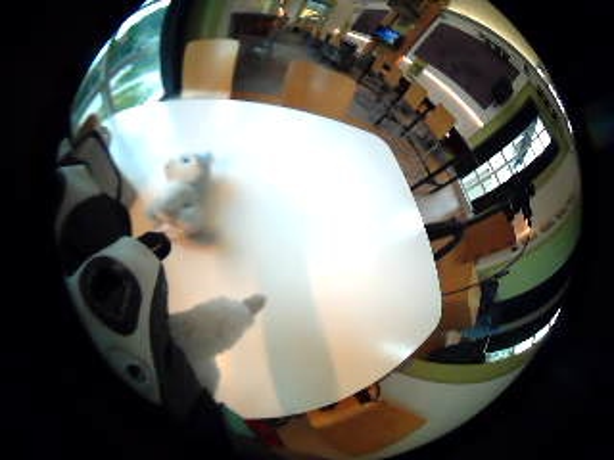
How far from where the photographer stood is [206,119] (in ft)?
0.885

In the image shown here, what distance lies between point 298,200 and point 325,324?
227mm

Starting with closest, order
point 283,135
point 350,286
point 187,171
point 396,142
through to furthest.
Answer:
point 187,171, point 350,286, point 283,135, point 396,142

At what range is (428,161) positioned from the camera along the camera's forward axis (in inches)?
85.06

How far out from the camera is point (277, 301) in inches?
7.87

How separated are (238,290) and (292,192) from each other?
0.193m

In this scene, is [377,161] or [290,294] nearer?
[290,294]

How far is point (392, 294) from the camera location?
0.879 ft

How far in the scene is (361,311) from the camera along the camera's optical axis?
0.235 metres

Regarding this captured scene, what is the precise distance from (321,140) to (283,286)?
36.1 centimetres

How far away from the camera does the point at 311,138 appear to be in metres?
0.352

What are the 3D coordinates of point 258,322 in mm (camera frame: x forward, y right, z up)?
(178, -79, -151)

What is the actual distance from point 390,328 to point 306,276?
0.741ft

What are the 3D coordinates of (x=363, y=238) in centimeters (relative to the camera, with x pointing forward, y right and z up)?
(28.9, 10.7, -3.6)

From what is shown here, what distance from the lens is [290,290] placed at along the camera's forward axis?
8.35 inches

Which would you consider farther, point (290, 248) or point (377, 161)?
point (377, 161)

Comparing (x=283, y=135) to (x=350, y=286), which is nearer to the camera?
(x=350, y=286)

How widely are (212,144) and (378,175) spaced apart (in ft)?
1.424

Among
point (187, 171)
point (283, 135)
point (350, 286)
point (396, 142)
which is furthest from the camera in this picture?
point (396, 142)

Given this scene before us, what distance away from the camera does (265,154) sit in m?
0.286

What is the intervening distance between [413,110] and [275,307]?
3.143m

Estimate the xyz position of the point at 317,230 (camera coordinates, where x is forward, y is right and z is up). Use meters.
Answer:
(0.263, 0.010, -0.018)

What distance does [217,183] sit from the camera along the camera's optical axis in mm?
229
